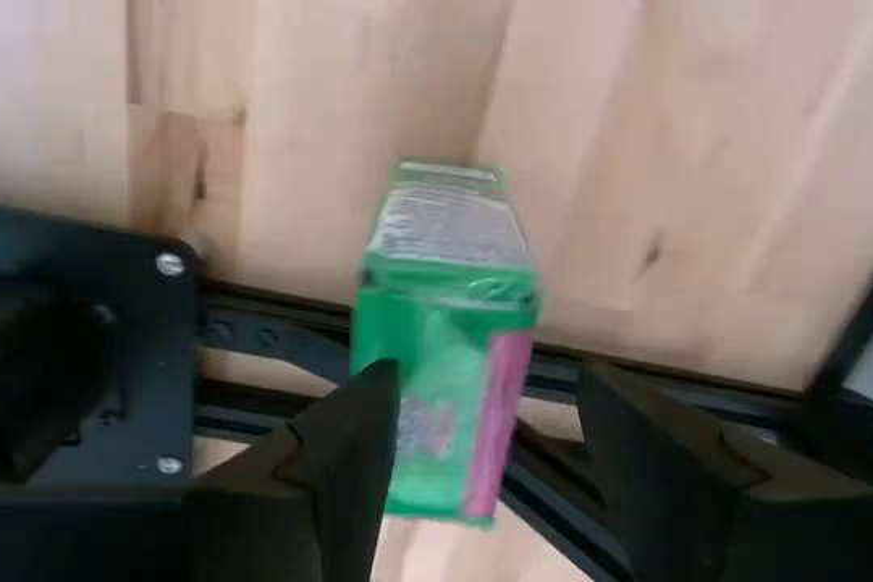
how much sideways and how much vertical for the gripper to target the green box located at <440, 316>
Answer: left: 1.1 centimetres, up: 1.4 centimetres
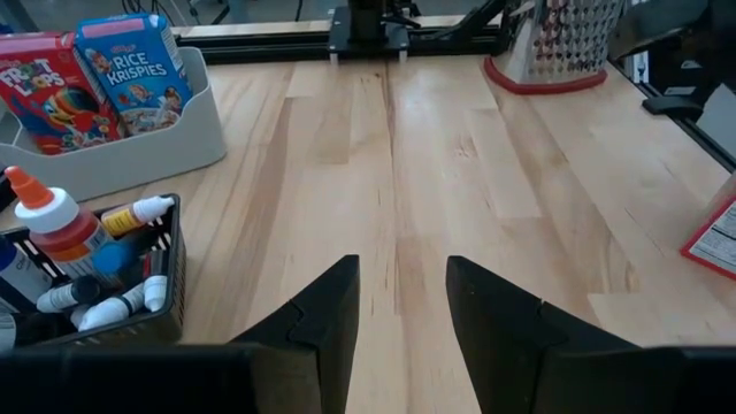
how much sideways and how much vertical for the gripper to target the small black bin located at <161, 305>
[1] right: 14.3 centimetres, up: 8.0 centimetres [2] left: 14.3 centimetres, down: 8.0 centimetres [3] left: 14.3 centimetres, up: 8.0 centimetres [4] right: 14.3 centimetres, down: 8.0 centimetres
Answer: 2
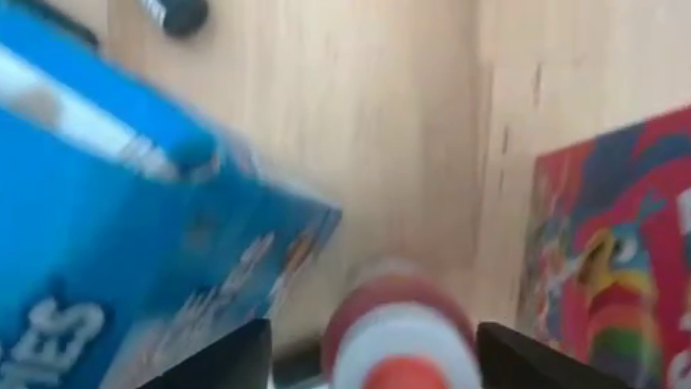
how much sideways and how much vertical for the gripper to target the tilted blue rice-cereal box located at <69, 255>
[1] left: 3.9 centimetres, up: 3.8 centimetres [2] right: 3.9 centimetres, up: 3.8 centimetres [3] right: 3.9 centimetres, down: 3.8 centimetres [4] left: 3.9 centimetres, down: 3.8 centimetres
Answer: 1
